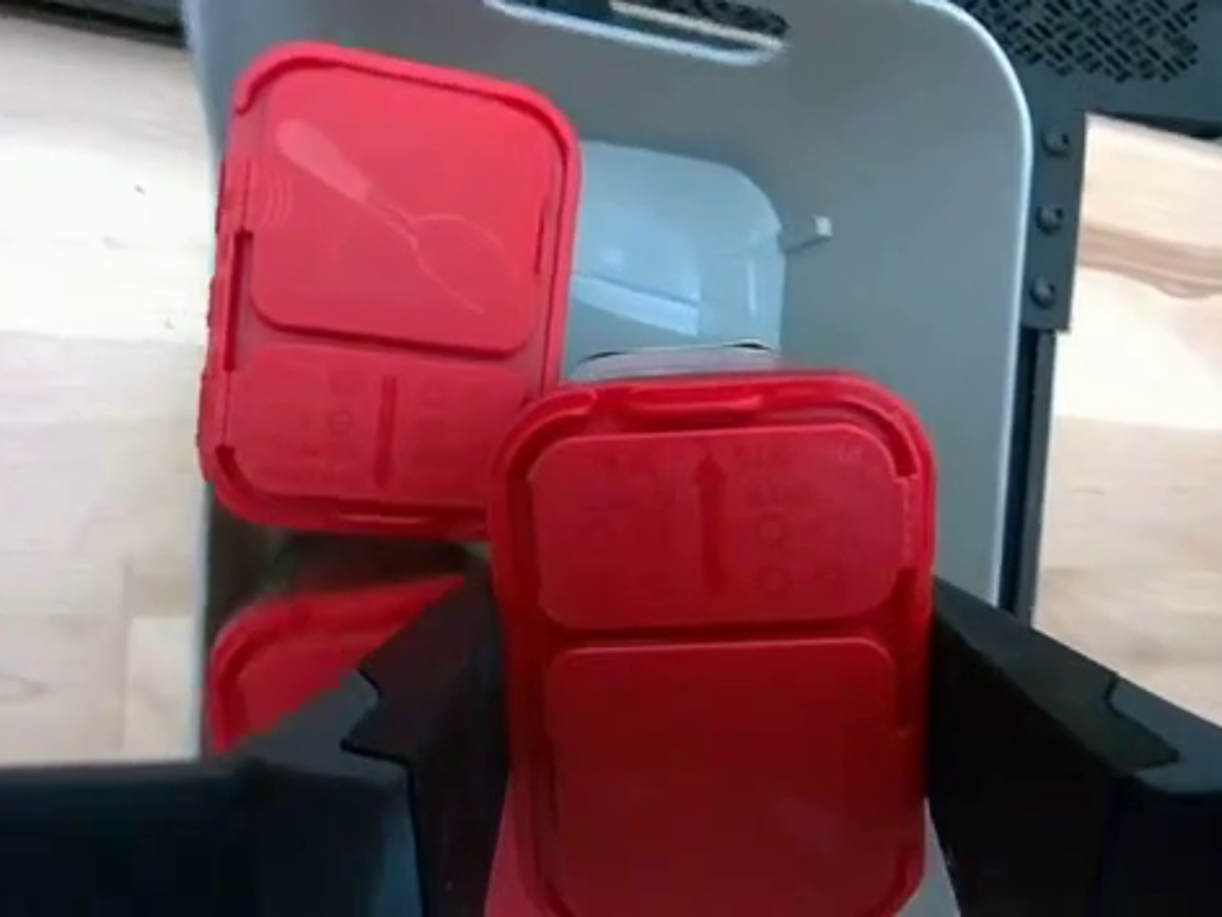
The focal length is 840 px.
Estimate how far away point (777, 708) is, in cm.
8.9
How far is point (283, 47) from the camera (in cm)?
10.6
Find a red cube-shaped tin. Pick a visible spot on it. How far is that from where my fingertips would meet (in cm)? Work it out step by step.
Where the fingertips would meet: at (716, 598), depth ≈ 10.9 cm
Red cube-shaped tin: at (402, 167), depth ≈ 11.1 cm
Ahead = object depth − fingertip depth = 11.1 − 10.9 = 0.2 cm
Right of the fingertips ≈ -4.1 cm
Down from the fingertips ≈ -5.7 cm
Distance = √(ahead² + right² + down²) = √(0.2² + (-4.1)² + (-5.7)²) = 7.0 cm
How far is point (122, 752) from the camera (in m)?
0.18
